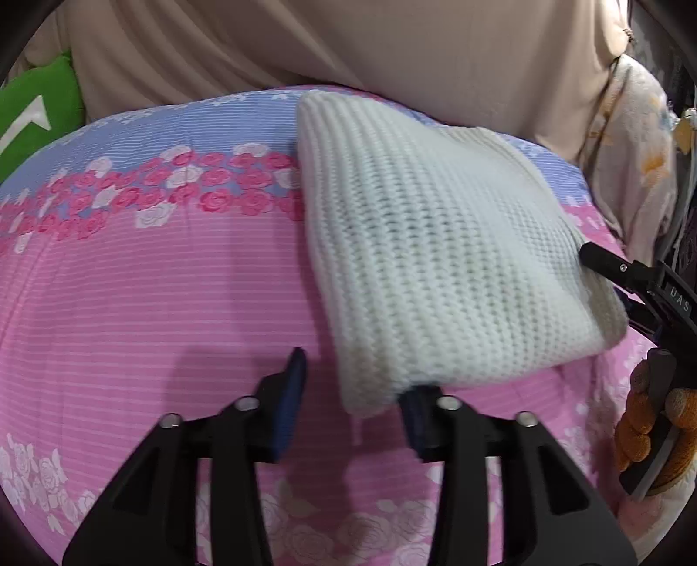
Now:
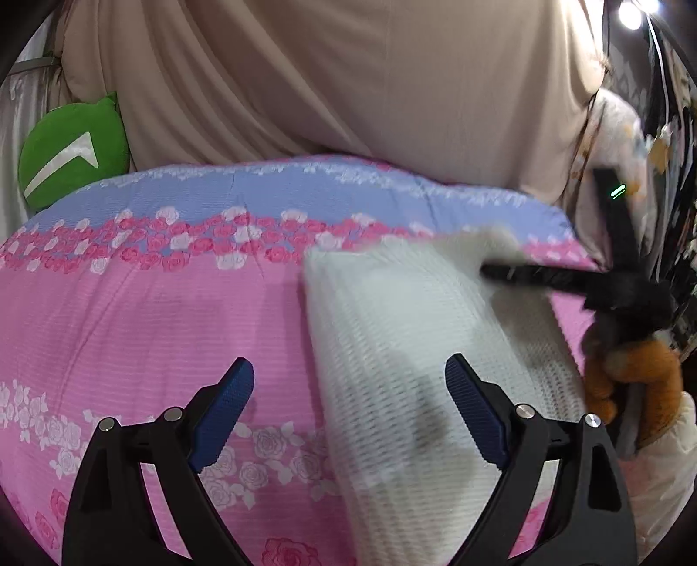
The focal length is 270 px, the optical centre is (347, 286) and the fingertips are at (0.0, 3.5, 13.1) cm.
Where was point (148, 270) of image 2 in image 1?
[64, 240]
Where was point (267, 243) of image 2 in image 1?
[206, 186]
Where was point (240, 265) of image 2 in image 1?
[164, 220]
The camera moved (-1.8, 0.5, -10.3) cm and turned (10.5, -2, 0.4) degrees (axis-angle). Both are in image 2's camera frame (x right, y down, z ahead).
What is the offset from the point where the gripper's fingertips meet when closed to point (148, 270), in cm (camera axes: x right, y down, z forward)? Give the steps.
In image 1: (64, 240)
Lens distortion: too large to triangulate
Depth by eye ≈ 24.7 cm
Right of the camera ≈ -22.8 cm
Down from the camera ≈ -1.9 cm
From the fingertips = (right, down, depth) − fingertips = (-22.8, -1.9, 24.7) − (0.0, 3.5, 13.1) = (-22.8, -5.4, 11.6) cm
Between the fingers? no
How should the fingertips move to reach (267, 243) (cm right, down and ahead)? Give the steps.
In image 1: (206, 186)
Lens distortion: too large to triangulate
Depth by eye ≈ 31.7 cm
Right of the camera ≈ -9.8 cm
Down from the camera ≈ -5.2 cm
From the fingertips = (right, down, depth) − fingertips = (-9.8, -5.2, 31.7) − (0.0, 3.5, 13.1) = (-9.8, -8.7, 18.6) cm
Between the fingers? no
